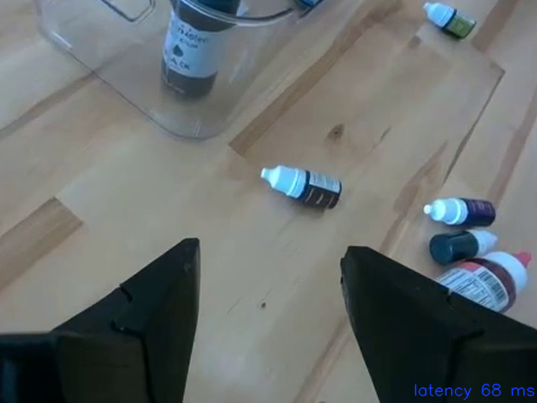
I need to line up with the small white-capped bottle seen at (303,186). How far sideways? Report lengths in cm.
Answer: 2.7 right
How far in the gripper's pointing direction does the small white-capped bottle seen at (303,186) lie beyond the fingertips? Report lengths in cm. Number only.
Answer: 12.4
